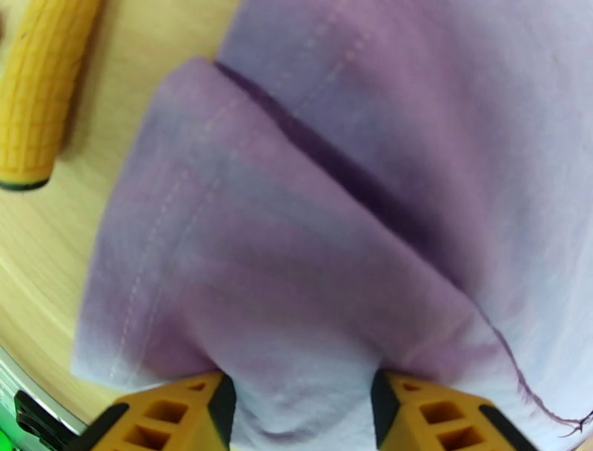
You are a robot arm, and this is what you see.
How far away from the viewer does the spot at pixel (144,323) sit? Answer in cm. 7.9 cm or so.
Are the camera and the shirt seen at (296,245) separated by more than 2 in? yes
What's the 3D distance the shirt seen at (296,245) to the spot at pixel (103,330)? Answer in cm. I'd say 7.1 cm.
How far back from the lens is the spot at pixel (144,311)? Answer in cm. It's about 7.8 cm away.
